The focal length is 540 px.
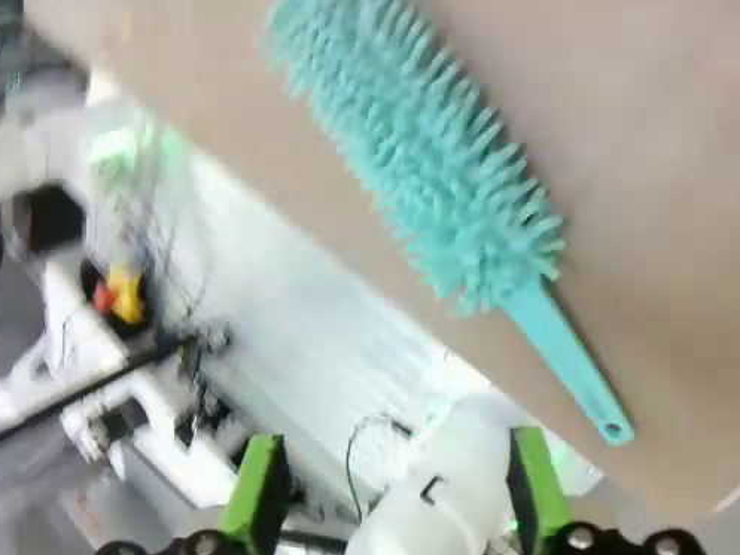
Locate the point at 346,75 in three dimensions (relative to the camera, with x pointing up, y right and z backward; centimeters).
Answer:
(13.8, -1.7, -35.1)

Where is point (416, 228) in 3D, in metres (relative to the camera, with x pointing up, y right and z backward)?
(0.034, 0.031, -0.365)

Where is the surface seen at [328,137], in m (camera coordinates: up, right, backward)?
(0.120, -0.036, -0.451)

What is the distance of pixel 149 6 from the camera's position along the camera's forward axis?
0.535 meters

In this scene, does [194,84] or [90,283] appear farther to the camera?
[90,283]

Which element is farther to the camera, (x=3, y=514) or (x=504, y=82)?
(x=3, y=514)

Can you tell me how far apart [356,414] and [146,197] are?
1.701 ft

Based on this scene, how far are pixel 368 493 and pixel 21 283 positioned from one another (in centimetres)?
410.0

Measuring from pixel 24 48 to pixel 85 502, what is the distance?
6.183ft

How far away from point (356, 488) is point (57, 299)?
2.463 feet

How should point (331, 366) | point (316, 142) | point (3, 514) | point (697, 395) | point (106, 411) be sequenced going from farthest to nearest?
point (3, 514), point (106, 411), point (331, 366), point (316, 142), point (697, 395)

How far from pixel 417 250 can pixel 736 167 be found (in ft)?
0.723

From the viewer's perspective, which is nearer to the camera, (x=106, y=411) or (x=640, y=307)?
(x=640, y=307)

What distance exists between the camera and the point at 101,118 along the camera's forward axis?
32.03 inches

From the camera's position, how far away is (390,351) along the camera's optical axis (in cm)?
67.7

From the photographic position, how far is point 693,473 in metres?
0.343

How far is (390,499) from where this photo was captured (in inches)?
18.78

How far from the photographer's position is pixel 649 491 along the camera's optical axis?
37.0cm

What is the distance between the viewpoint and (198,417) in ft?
2.836

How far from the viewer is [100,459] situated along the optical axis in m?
1.193

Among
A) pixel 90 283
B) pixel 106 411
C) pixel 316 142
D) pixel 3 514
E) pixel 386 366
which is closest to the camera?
pixel 316 142

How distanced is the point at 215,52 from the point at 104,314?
68.3cm

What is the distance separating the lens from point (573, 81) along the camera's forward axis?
31.7 centimetres
